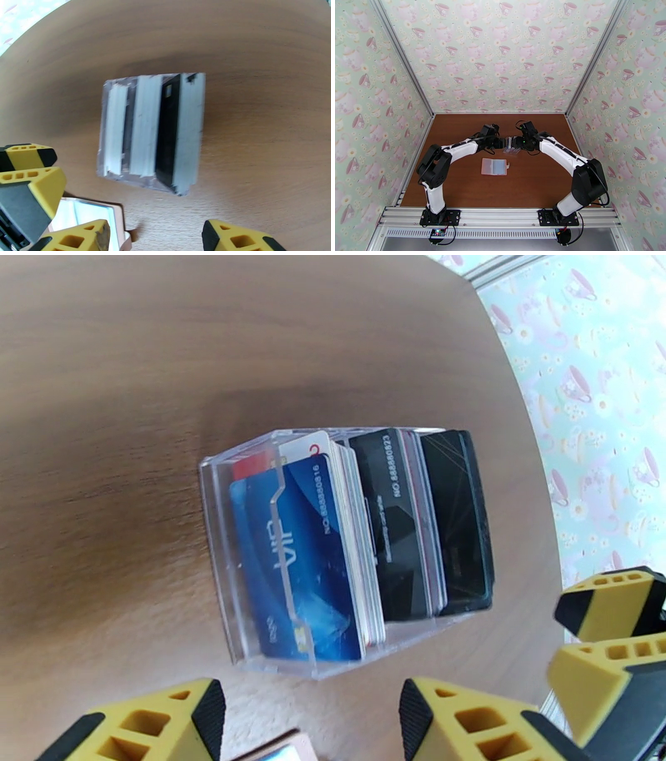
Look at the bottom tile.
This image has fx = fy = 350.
How far left or right of the fingertips is the credit cards at pixel (391, 521)? A rough figure will do. Don't use digits. -> Three centimetres right
how far ahead of the gripper tips is the credit cards at pixel (391, 521) along its axis
A rough figure will do. Don't use digits. -> Seven centimetres
